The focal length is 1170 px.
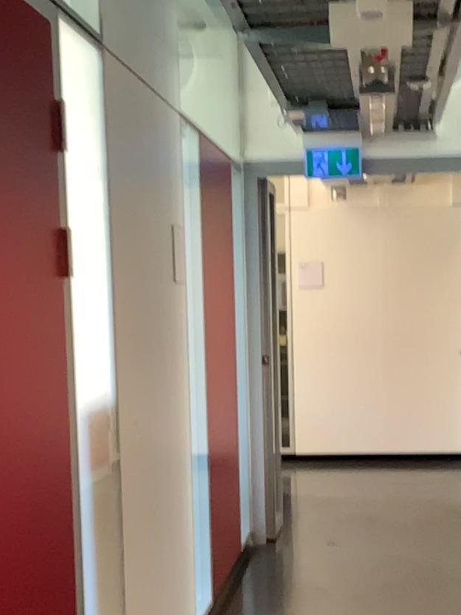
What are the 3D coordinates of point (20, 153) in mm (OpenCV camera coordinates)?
(-453, -332, 2637)

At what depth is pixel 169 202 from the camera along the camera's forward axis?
14.8 feet

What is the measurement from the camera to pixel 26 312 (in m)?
2.64

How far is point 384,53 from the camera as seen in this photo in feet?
12.7

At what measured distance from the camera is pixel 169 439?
438 centimetres

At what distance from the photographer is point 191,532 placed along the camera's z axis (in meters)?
4.75

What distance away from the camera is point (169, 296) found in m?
4.45

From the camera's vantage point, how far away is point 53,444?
2.86 m

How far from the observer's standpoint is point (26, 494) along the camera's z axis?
2.62m

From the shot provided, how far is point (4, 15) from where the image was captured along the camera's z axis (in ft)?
8.31
